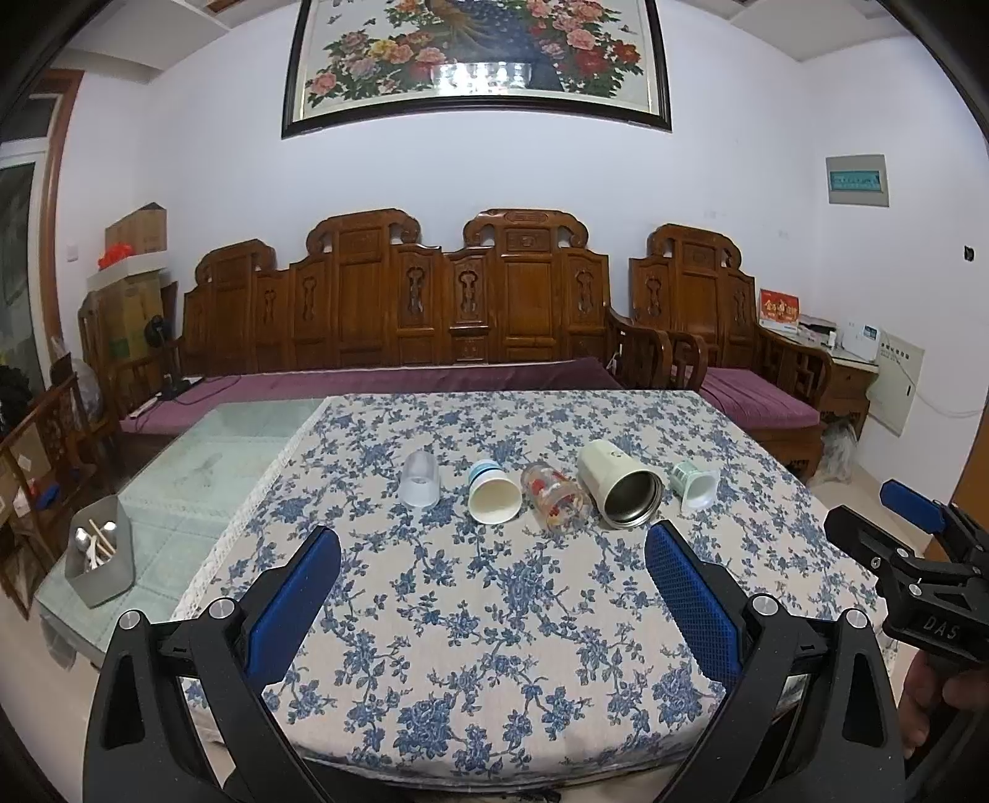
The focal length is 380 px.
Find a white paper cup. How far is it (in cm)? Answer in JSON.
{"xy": [492, 495], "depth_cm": 49.3}
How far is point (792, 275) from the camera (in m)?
1.479
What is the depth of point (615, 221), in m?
1.451
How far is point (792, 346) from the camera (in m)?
1.246
